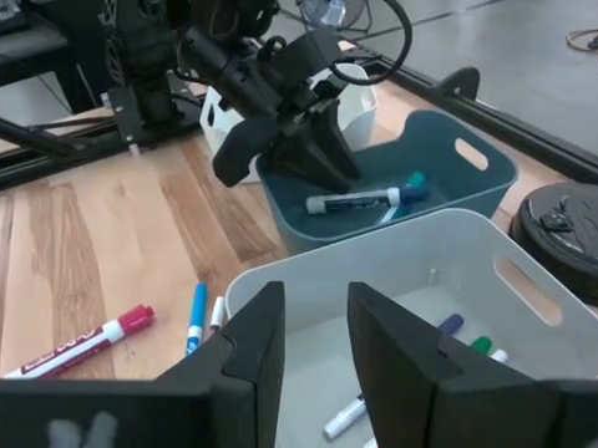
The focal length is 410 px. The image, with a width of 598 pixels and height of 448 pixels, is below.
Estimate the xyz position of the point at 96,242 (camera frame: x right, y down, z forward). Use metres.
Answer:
(-0.219, 0.020, 0.424)

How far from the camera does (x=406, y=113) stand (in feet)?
1.903

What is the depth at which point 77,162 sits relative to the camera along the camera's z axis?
0.538 meters

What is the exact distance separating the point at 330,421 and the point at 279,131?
0.227 meters

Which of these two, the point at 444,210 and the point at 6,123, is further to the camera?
the point at 6,123

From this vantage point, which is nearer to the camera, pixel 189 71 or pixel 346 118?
pixel 189 71

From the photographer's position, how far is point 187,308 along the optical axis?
13.85 inches

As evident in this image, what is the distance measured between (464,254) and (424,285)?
0.043 metres

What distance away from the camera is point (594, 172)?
0.431 m

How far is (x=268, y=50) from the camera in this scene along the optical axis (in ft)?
1.114

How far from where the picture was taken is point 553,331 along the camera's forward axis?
0.270 m

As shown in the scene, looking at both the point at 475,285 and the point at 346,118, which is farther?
the point at 346,118

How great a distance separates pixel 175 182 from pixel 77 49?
0.554 meters

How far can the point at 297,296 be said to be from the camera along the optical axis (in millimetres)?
297

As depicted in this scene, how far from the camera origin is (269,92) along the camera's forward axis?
0.347m

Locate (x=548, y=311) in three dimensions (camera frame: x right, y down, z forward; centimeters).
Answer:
(19.5, 6.9, 32.5)

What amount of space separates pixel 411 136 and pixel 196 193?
251 mm

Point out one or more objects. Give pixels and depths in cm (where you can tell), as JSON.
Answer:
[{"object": "blue marker", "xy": [194, 316], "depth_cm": 33.4}, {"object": "worktop", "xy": [40, 274], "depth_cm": 39.3}, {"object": "teal bin", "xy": [476, 168], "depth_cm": 38.5}, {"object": "red-capped marker", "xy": [76, 342], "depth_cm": 31.3}, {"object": "blue-capped marker", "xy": [358, 198]}, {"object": "white bin", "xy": [526, 293]}]
